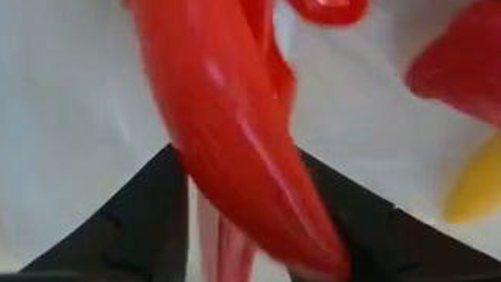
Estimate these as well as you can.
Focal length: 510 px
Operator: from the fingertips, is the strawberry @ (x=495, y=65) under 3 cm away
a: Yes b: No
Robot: b
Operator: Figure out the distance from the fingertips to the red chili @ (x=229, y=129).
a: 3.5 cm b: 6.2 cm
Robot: a
